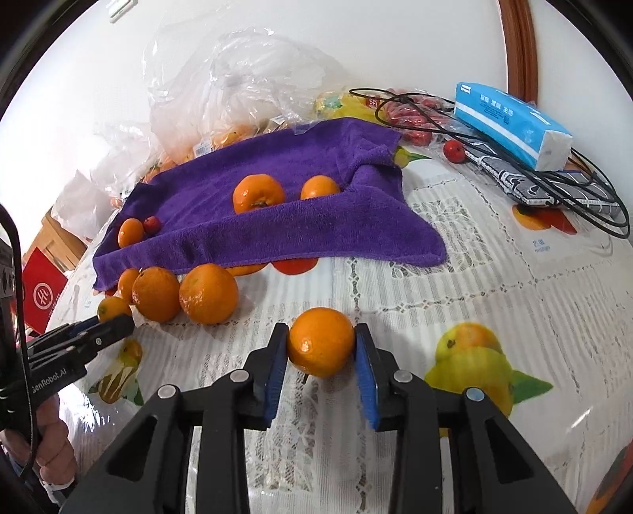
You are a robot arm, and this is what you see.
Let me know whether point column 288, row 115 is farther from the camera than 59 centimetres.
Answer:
no
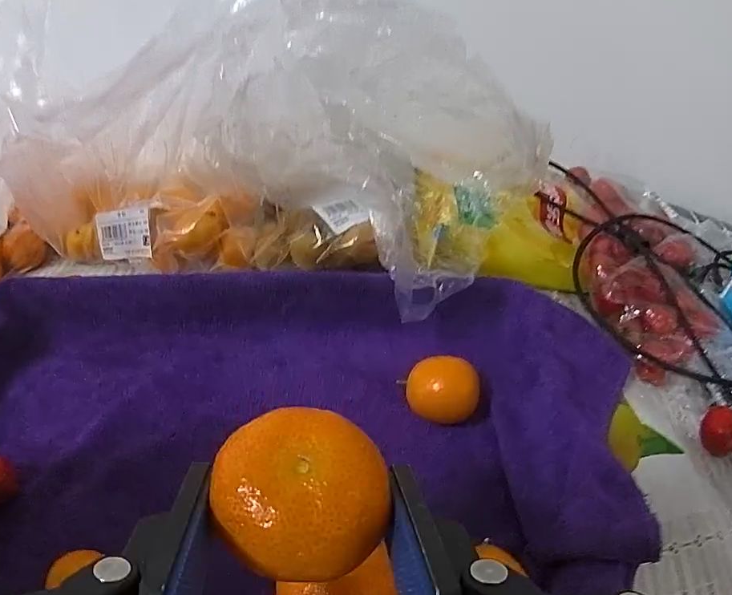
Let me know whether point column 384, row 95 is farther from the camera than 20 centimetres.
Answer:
yes
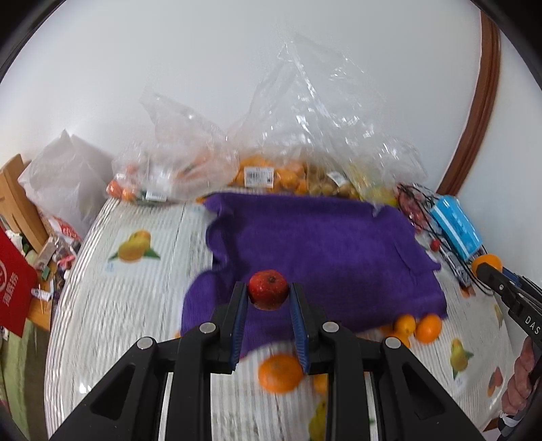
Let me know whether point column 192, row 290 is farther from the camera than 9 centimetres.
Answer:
yes
